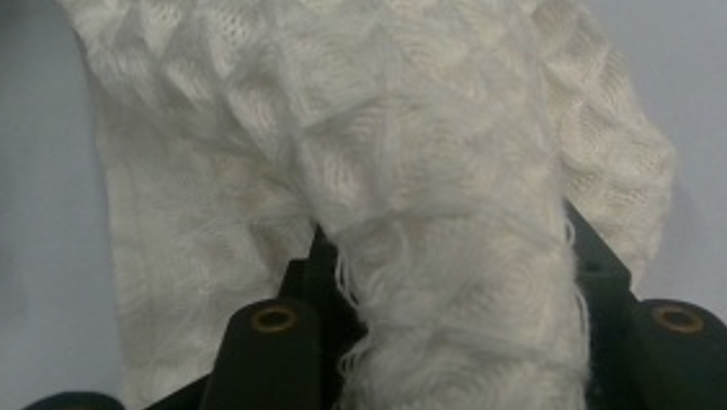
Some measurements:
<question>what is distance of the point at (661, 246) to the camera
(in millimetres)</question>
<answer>130 mm</answer>
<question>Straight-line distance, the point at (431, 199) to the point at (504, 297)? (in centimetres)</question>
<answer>1.5 cm</answer>
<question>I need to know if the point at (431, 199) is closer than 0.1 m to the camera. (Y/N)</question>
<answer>Y</answer>
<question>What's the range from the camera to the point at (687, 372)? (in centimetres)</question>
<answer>5.9 cm</answer>
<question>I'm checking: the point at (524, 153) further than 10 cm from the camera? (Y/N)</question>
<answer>N</answer>
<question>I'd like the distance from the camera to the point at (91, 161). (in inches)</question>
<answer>5.9 in</answer>
